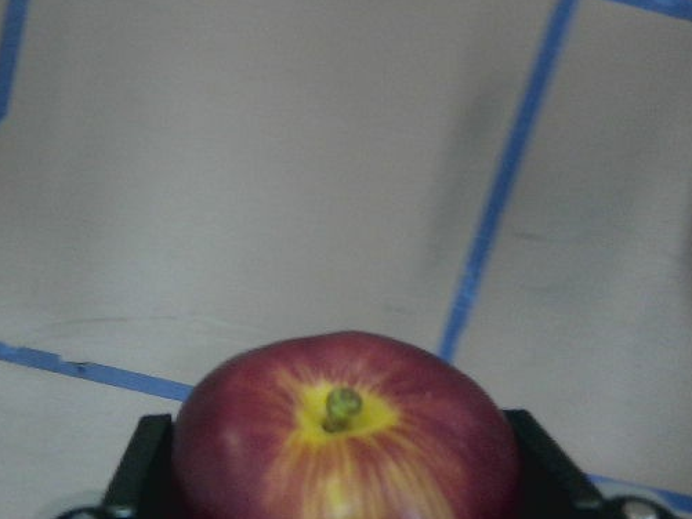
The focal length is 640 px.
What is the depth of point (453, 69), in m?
0.33
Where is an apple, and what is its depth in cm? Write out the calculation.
Position in the image: (347, 432)
Opposite edges: (176, 433), (513, 433)
Apparent size = 513 - 176 = 337 px
Physical size ≈ 7.1 cm
Distance from the camera = focal length × physical size / apparent size = 640 × 7.1 / 337 = 13.5 cm
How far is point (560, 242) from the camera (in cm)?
34.3
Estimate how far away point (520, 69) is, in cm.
32.6
